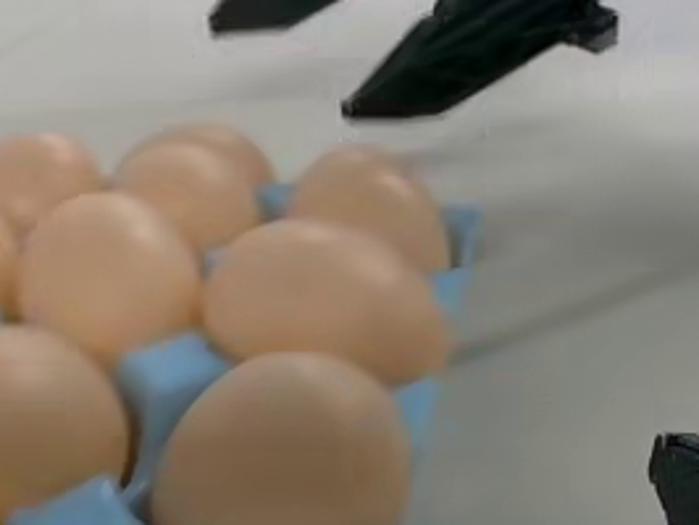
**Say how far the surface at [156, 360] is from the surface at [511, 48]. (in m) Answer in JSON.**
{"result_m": 0.170}

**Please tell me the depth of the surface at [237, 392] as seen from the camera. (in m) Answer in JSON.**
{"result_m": 0.170}

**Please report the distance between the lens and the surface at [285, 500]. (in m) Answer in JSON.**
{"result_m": 0.160}

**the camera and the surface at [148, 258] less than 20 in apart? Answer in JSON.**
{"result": true}

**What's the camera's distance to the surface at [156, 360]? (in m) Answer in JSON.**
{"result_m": 0.200}

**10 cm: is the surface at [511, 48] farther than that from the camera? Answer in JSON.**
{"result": true}

